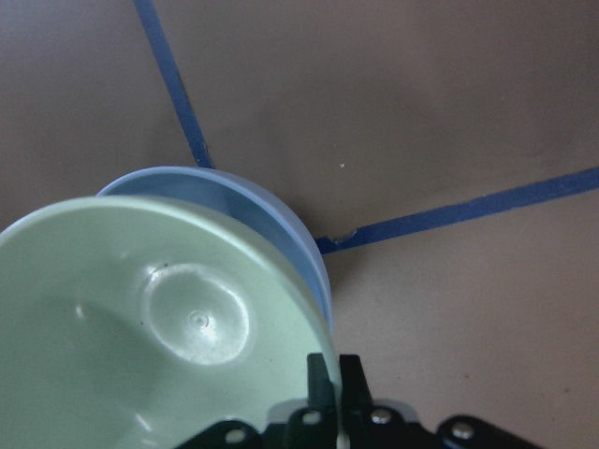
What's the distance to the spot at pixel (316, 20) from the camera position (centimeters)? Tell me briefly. Looks like 21 cm.
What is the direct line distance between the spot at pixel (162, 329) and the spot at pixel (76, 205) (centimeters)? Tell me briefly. Roughly 7 cm.
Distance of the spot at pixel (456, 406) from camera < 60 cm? yep
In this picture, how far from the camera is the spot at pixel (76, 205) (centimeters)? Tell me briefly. 14 cm.
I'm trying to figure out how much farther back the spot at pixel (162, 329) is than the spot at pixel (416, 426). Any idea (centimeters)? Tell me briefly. Estimated 7 cm.
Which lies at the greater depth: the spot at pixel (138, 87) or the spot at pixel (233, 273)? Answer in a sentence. The spot at pixel (138, 87) is further away.
